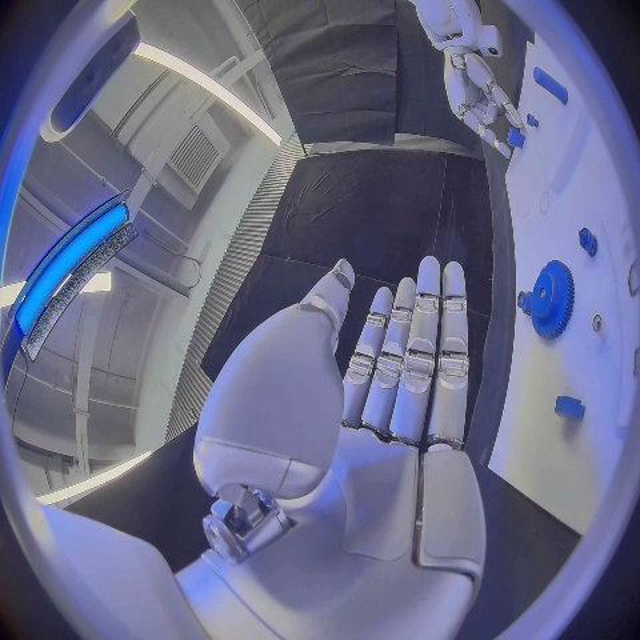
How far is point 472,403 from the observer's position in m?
0.466

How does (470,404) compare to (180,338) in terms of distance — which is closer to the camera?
(470,404)

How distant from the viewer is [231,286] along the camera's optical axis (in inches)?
47.74

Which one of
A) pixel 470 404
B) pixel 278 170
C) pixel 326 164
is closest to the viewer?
pixel 470 404

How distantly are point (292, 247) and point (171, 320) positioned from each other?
1.359 m

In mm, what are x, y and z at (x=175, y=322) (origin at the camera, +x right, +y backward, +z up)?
(-1370, -1341, -1)

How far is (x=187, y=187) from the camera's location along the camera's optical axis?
1.393 meters

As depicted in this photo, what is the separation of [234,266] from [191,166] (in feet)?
3.940

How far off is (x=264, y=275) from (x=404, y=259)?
0.764 m

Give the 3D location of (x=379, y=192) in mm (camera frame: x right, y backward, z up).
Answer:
(304, -857, 561)

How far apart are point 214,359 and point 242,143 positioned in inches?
85.72

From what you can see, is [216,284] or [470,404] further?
[216,284]

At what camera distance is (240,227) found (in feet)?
4.562

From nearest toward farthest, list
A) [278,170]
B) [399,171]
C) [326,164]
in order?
[399,171], [326,164], [278,170]

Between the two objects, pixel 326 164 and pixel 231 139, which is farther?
pixel 231 139

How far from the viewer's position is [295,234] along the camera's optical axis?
102.2 cm

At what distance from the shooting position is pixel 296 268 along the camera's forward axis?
37.08 inches

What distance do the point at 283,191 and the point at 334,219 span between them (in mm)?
642

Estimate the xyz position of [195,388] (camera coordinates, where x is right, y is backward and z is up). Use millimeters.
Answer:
(-909, -1060, -380)

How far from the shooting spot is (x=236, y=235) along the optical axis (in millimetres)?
1381

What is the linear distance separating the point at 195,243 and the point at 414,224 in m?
1.952

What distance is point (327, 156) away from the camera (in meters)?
1.125

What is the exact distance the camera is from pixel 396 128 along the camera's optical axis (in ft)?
2.927
